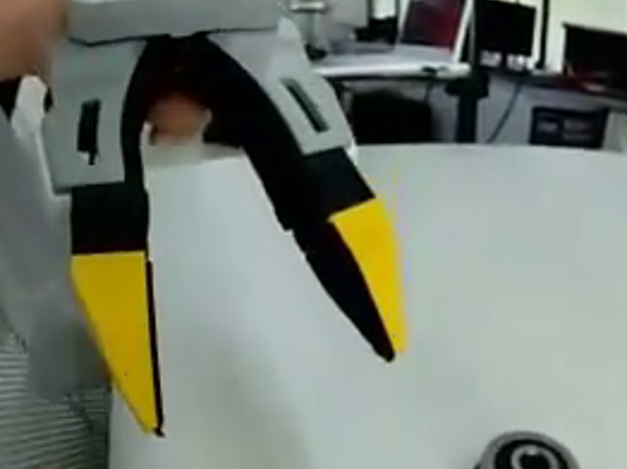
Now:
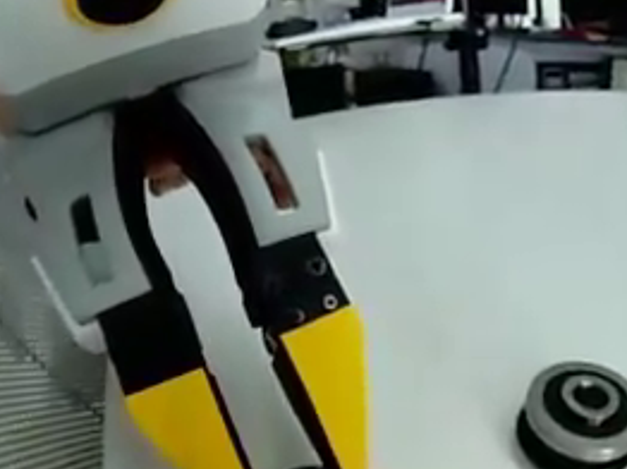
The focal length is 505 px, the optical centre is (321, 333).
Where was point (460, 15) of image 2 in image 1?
[466, 64]
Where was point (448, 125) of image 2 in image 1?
[443, 171]
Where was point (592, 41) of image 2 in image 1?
[590, 91]
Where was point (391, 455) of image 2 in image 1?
out of view
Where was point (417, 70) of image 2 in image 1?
[417, 101]
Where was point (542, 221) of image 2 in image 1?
[516, 288]
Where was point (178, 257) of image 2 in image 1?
[179, 285]
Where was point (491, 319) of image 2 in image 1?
[459, 382]
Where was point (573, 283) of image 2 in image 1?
[536, 353]
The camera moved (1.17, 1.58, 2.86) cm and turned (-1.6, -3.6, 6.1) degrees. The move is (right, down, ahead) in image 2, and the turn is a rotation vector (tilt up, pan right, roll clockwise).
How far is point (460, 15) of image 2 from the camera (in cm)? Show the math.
In image 1: (466, 64)
Lens distortion: too large to triangulate
Estimated depth ≈ 56.9 cm
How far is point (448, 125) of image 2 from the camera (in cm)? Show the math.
In image 1: (443, 171)
Lens distortion: too large to triangulate
Estimated depth ≈ 50.2 cm
